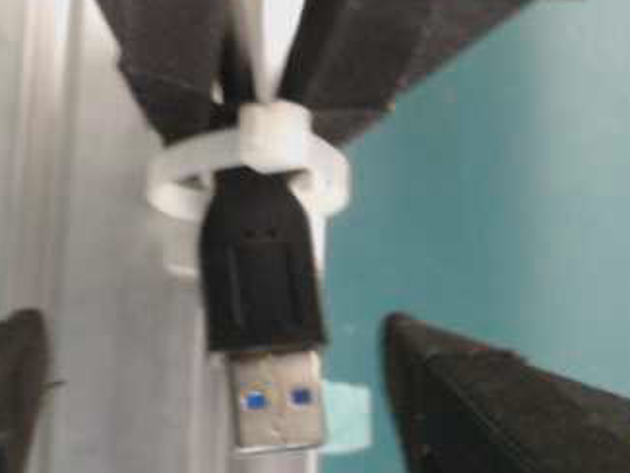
Q: I'd like the distance from the camera to the silver rail near (107, 466).
A: 7.4 inches
Q: For this image, is the spot at (530, 49) less than 17 inches away from the camera? Write 1 for yes and 0 for no.
A: 1
Q: Which is at a greater distance from the camera, the spot at (477, 84) or the spot at (605, 413)?
A: the spot at (477, 84)
Q: is the spot at (625, 57) further away than 6 inches from cam
Write 1 for yes and 0 for no.
A: 1
Q: What distance is the spot at (369, 138) from the camera at?
A: 8.9 inches
Q: How far from the camera would you say the spot at (621, 363) is?
A: 8.7 inches
